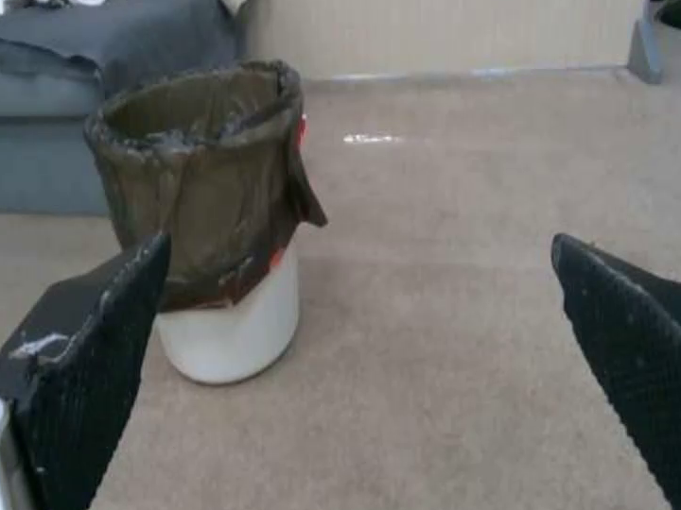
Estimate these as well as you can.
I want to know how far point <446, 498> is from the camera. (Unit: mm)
456 mm

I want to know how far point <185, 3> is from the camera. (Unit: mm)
1045 mm

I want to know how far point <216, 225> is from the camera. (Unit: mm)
483 mm

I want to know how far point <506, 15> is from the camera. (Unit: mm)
1394 mm

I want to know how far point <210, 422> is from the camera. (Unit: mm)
531 mm

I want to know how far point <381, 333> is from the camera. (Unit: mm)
631 mm

